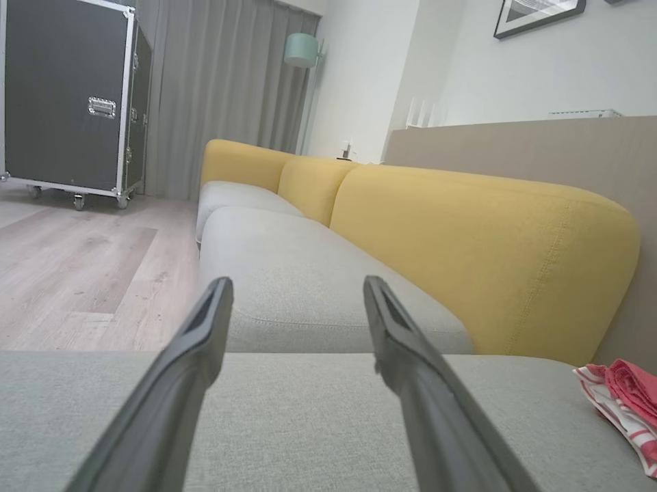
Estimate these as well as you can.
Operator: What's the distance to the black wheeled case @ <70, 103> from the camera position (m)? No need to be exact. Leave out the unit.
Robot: 1.91
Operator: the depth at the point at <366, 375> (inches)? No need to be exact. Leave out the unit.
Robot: 16
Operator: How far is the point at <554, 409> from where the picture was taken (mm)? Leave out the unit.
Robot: 414
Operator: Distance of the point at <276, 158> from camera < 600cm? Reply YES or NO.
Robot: YES
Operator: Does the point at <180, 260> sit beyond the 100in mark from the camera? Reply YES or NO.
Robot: NO
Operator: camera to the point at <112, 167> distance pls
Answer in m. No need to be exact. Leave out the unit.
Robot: 2.09
